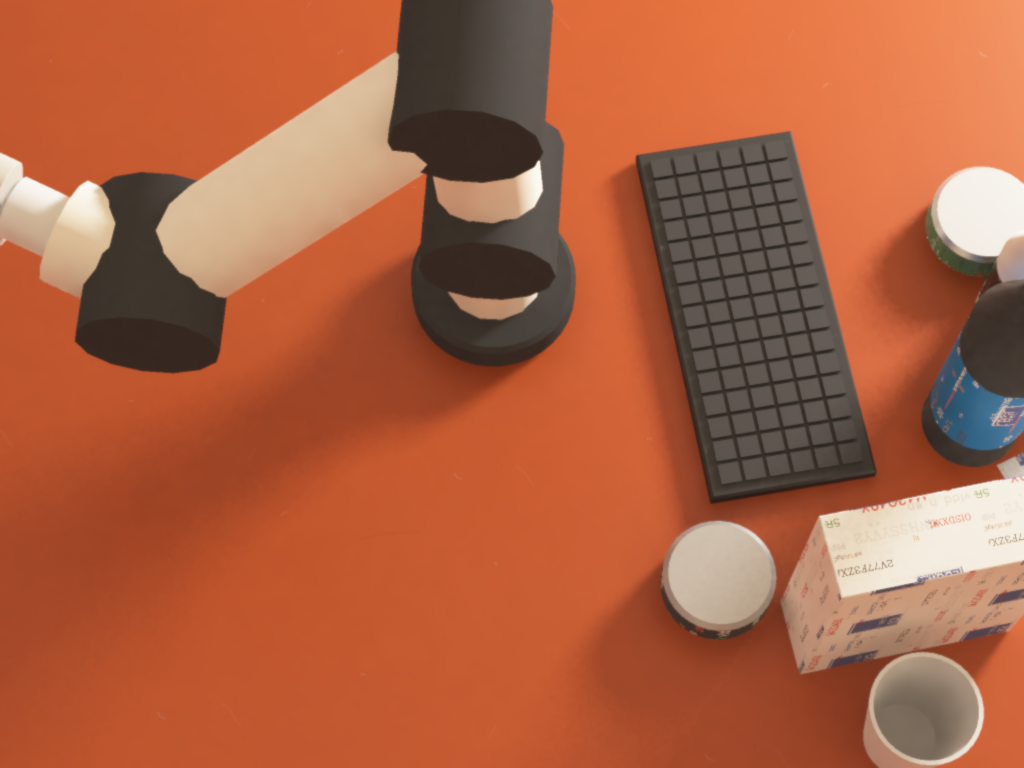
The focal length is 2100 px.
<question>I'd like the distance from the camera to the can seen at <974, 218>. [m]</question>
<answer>1.67</answer>
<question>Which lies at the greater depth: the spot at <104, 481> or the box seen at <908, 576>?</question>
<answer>spot at <104, 481></answer>
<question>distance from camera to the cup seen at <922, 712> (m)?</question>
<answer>1.56</answer>
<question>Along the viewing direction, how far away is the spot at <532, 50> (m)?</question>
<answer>1.33</answer>
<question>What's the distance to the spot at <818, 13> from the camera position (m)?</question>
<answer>1.78</answer>
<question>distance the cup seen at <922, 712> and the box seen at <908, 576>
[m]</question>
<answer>0.22</answer>
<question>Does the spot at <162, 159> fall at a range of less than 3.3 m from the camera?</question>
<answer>yep</answer>
